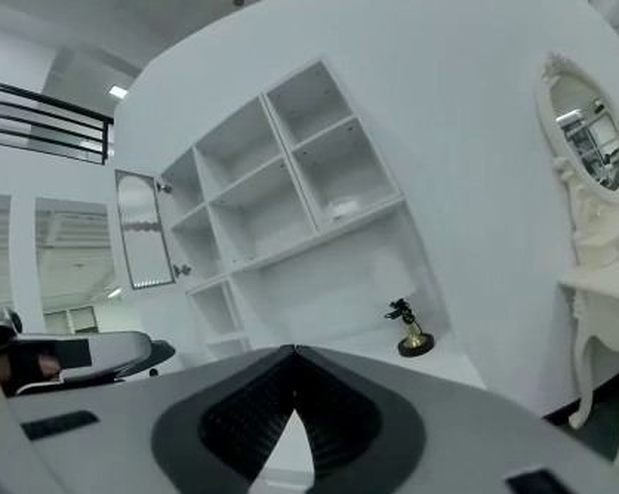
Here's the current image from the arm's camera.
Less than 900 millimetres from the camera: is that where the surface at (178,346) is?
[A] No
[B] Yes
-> A
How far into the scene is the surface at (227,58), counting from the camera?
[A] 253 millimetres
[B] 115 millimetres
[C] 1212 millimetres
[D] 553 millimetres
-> C
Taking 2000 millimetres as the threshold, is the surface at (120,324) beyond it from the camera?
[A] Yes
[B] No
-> A
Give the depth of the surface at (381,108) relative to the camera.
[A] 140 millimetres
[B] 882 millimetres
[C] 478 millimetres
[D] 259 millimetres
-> B
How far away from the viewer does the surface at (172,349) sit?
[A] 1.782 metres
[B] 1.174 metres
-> B
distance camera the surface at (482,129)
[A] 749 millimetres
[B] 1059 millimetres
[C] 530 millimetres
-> A
